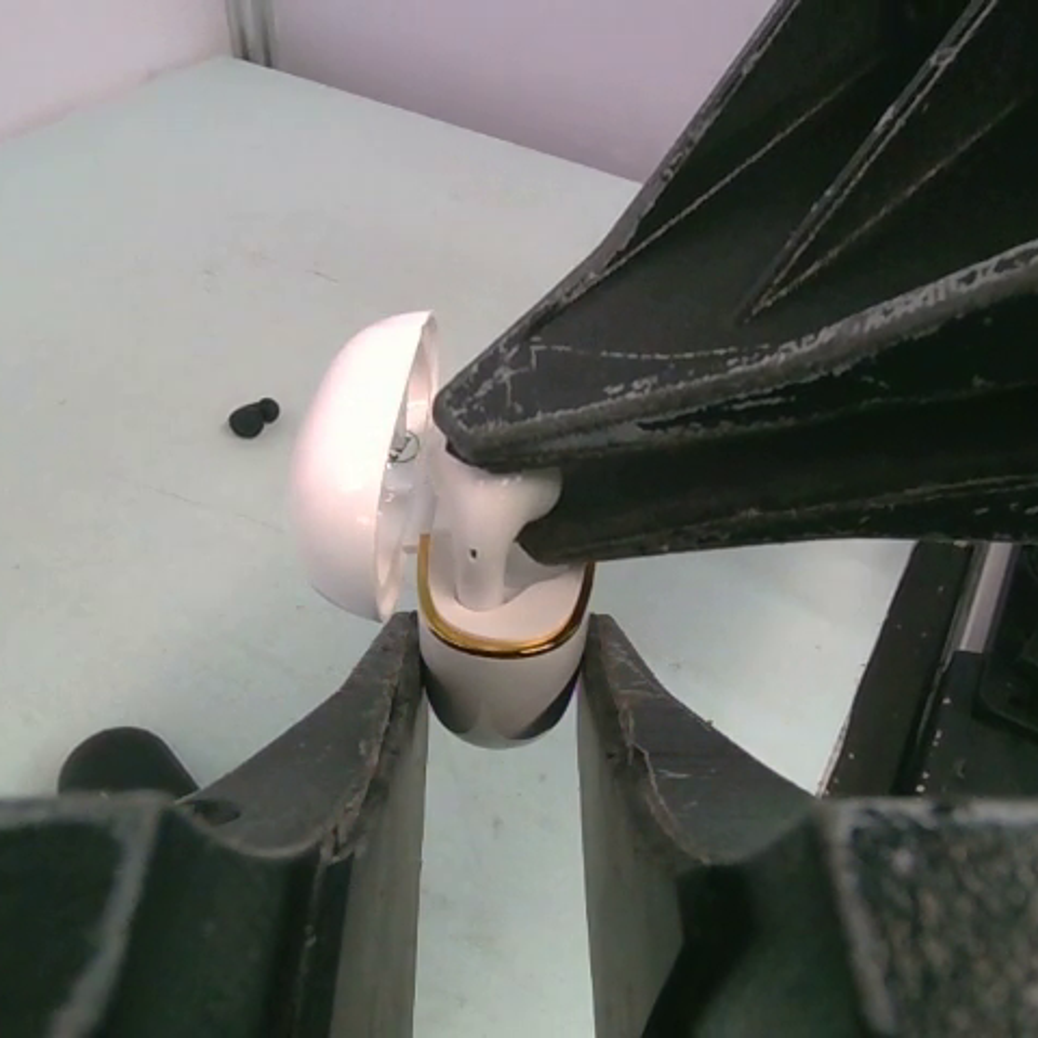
How wide is the lid @ [357, 485] from the gripper's point of view?
=> Around 1.6 centimeters across.
Compute the depth of the lid @ [357, 485] in camera coordinates.
=> I'd say 10.7 centimeters.
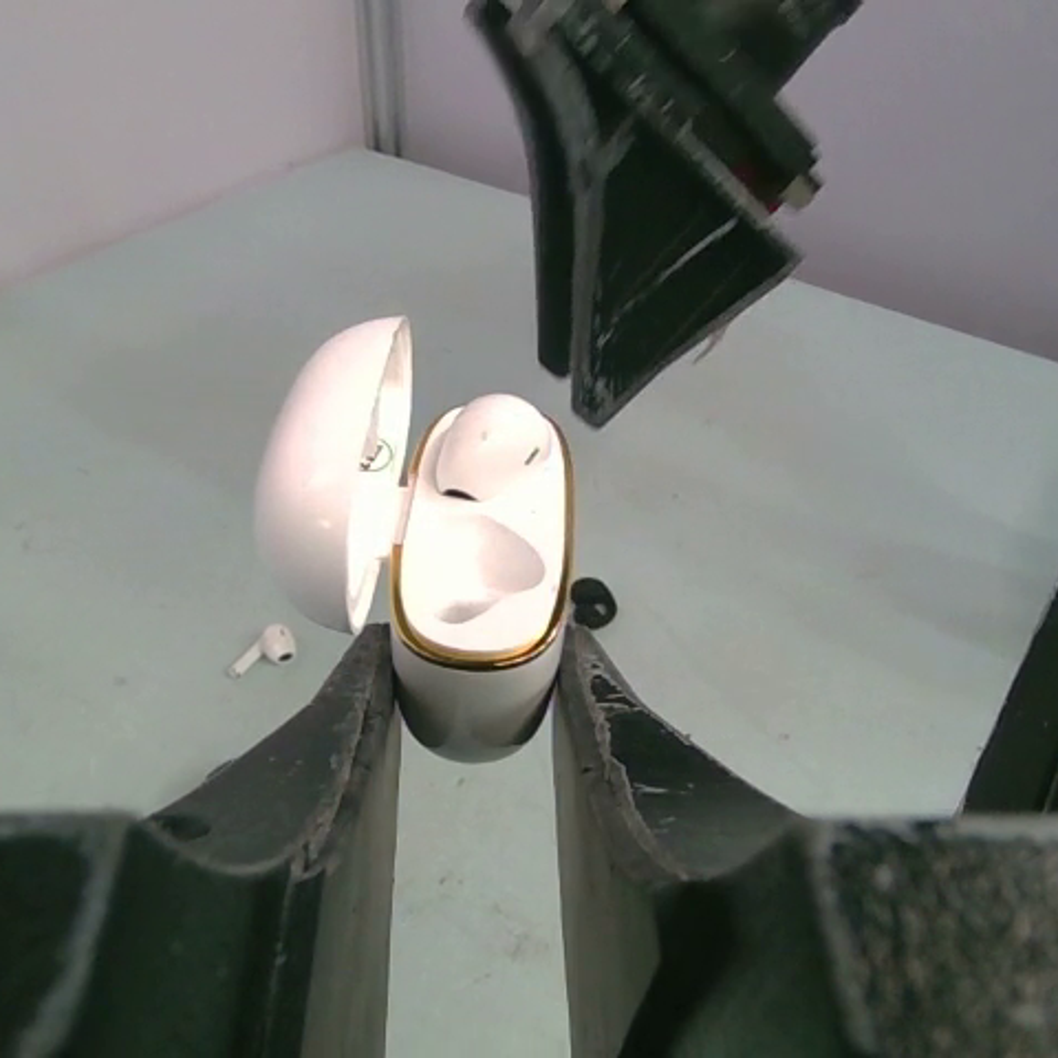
How wide is the white earbud @ [499, 439] from the gripper's point of view?
=> Around 1.8 centimeters across.
Compute the depth of the white earbud @ [499, 439] in camera coordinates.
=> I'd say 13.1 centimeters.
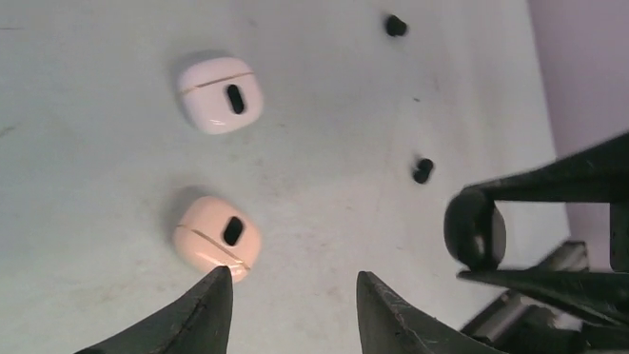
How wide is the beige case @ [205, 247] from the gripper's point of view?
=> Around 5.2 centimeters across.
Compute the depth of the beige case @ [205, 247] in camera coordinates.
=> I'd say 23.8 centimeters.
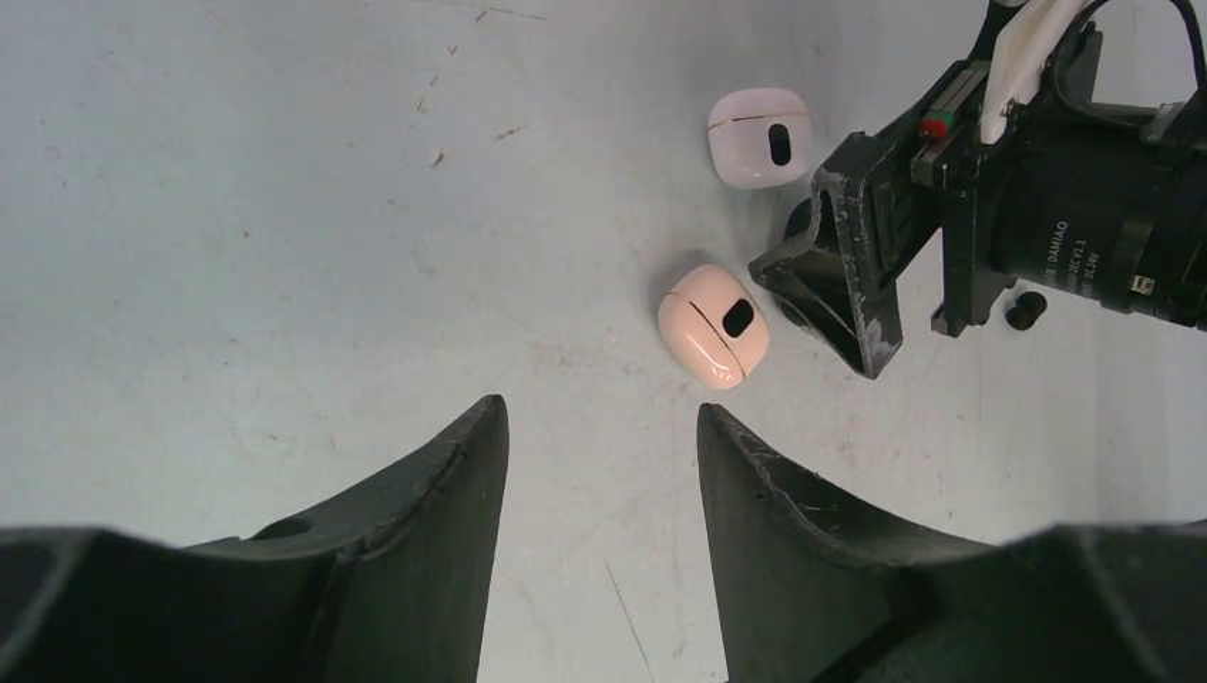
Compute the depth of the beige case @ [715, 330] in camera coordinates.
=> I'd say 26.7 centimeters.
